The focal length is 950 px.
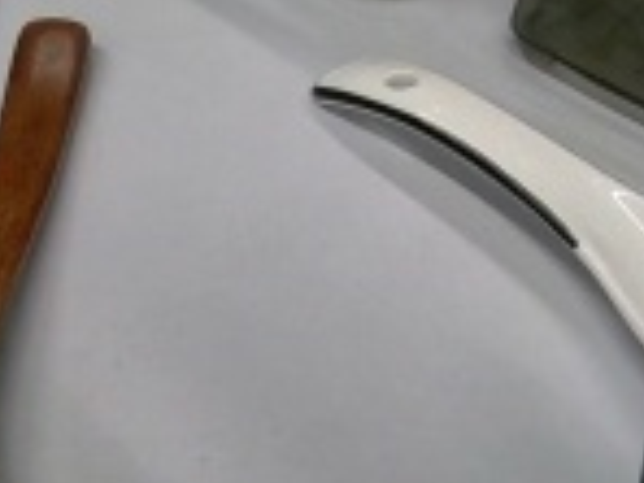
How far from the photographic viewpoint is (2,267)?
15.6 centimetres

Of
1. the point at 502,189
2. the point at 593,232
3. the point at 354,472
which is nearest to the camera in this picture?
the point at 354,472

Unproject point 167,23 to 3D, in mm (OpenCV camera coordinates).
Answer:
(-36, -49, 216)

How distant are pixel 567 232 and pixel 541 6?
0.06 m

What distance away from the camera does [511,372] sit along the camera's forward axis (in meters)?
0.16

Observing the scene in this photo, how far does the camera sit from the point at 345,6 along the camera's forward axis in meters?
0.22

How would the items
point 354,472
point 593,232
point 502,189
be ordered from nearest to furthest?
1. point 354,472
2. point 593,232
3. point 502,189

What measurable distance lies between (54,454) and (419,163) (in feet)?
0.29

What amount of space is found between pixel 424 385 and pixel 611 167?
6.5 cm

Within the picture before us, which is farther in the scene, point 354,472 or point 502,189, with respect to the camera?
point 502,189

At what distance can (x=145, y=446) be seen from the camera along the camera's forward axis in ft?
0.47

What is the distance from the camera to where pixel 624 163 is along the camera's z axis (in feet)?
0.63

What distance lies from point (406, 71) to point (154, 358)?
7.7 cm

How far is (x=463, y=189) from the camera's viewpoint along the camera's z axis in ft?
0.60

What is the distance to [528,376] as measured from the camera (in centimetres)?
15.6

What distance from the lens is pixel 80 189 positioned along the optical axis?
180 mm

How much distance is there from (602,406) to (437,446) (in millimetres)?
28

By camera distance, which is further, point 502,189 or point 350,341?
point 502,189

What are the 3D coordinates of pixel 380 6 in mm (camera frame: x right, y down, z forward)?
(12, -53, 223)

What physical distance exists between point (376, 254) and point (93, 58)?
81 millimetres

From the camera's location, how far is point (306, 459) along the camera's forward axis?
0.14 meters

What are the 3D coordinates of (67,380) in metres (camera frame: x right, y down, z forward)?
(-0.042, 0.023, 0.151)
